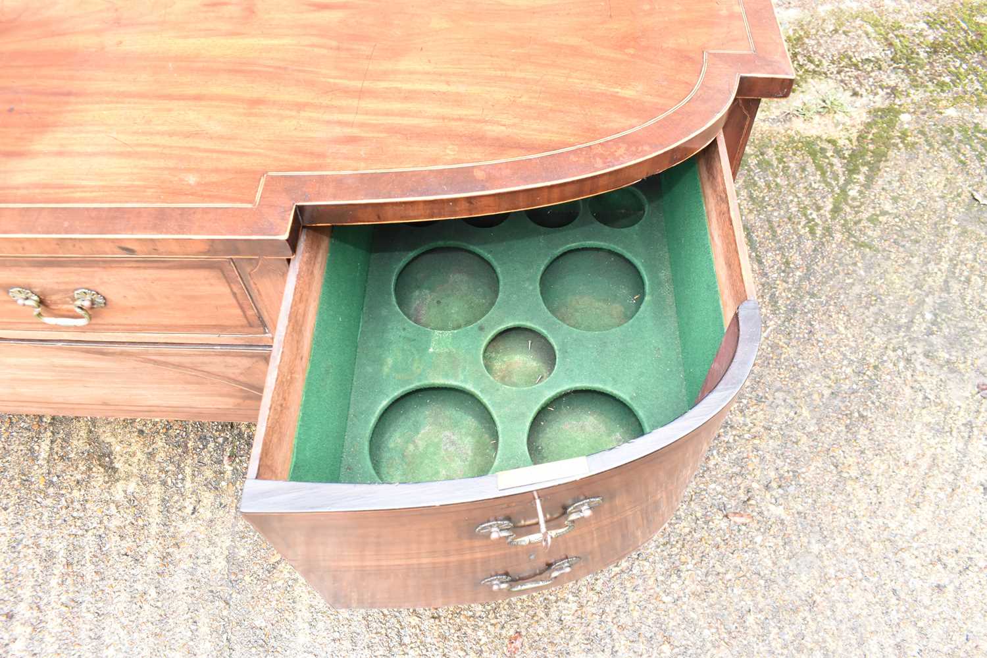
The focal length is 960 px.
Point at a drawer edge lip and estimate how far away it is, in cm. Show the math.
Position in the image: (489, 485)
Edge pixels: (244, 513), (745, 379)
Size in pixels = sqrt((745 - 244)**2 + (513 - 379)**2) = 519 px
True size ~ 37.6 cm
Depth = focal length * true size / size in pixels = 960 * 37.6 / 519 = 69.5 cm
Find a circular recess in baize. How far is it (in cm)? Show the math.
Position in the image: (433, 438)
Edge pixels: (370, 446), (495, 429)
Size in pixels = sqrt((495 - 370)**2 + (446 - 429)**2) = 126 px
True size ~ 12.6 cm
Depth = focal length * true size / size in pixels = 960 * 12.6 / 126 = 96.0 cm
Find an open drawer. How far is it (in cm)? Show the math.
Position in the image: (501, 389)
Edge pixels: (253, 523), (742, 255)
Size in pixels = sqrt((742 - 253)**2 + (523 - 255)**2) = 558 px
True size ~ 54.0 cm
Depth = focal length * true size / size in pixels = 960 * 54.0 / 558 = 92.9 cm
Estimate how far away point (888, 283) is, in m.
1.268
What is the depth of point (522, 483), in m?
0.682
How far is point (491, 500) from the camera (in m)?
0.686
